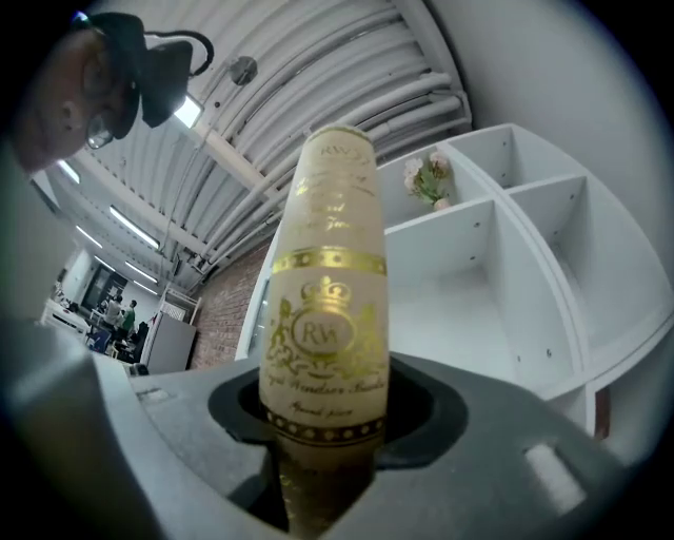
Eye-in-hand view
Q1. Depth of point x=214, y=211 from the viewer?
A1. ~202.0 centimeters.

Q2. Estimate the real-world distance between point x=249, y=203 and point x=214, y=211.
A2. ~122.1 centimeters.

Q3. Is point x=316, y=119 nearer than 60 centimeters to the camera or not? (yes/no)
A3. No.

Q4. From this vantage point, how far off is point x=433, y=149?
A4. ~41.9 centimeters.

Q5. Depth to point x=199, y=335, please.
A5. ~171.4 centimeters.

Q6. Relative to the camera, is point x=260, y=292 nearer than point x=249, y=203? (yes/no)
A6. Yes.

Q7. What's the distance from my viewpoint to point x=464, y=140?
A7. ~36.0 centimeters.

